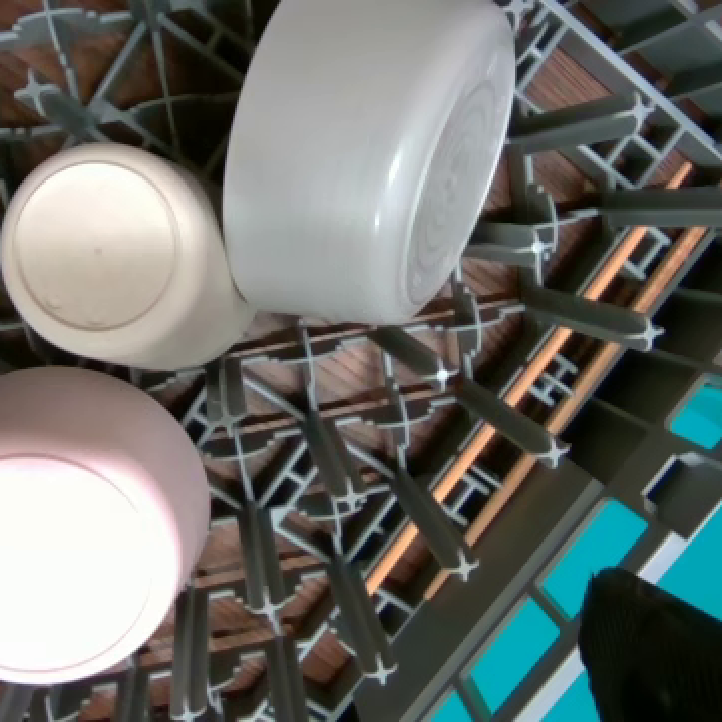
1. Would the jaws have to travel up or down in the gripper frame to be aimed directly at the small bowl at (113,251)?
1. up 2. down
1
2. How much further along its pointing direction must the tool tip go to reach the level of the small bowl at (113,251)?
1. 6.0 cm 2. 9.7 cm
2
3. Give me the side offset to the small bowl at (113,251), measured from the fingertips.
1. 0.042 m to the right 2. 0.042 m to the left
2
